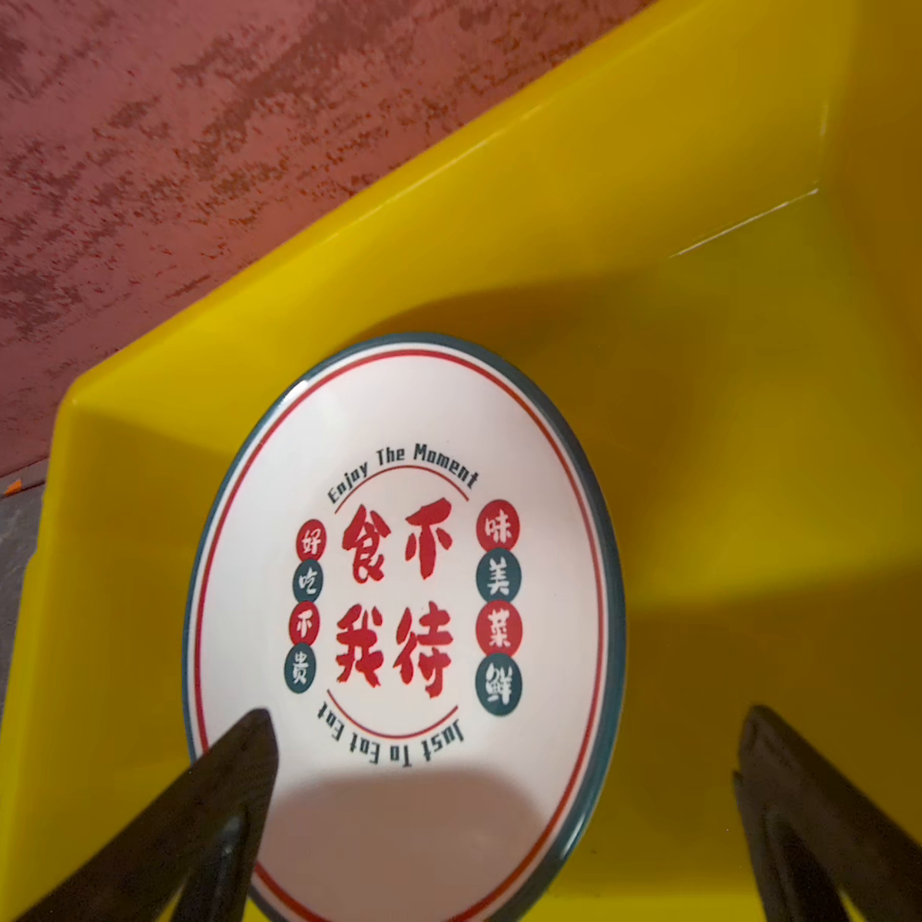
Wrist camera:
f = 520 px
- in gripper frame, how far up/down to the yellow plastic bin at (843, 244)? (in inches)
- up 2.6 in
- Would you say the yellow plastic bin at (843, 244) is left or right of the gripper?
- right
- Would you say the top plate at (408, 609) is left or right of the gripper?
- left
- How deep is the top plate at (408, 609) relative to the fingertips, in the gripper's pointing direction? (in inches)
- 3.5 in
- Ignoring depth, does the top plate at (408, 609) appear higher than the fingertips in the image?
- yes
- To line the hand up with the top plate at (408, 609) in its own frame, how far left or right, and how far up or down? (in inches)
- left 1.4 in, down 2.0 in
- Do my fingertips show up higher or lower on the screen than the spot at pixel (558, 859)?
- higher
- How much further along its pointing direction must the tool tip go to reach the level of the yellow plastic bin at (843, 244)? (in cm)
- 14.6 cm
